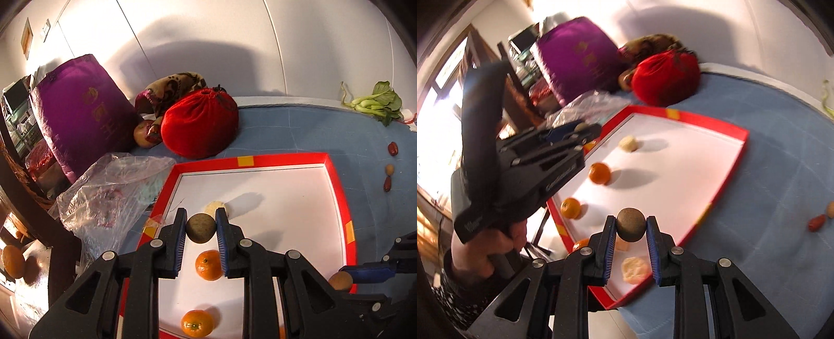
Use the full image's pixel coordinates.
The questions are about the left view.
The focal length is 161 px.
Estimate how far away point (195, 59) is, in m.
0.374
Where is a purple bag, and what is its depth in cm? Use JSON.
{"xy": [83, 112], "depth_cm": 27.2}
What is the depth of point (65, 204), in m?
0.267
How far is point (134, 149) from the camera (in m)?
0.434
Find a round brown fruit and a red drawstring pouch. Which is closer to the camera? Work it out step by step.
Round brown fruit: at (201, 227), depth ≈ 10.2 cm
Red drawstring pouch: at (201, 125), depth ≈ 27.8 cm
Comparison: 10.2 < 27.8
Answer: round brown fruit
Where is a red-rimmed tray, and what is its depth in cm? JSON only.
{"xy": [287, 159], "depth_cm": 21.4}
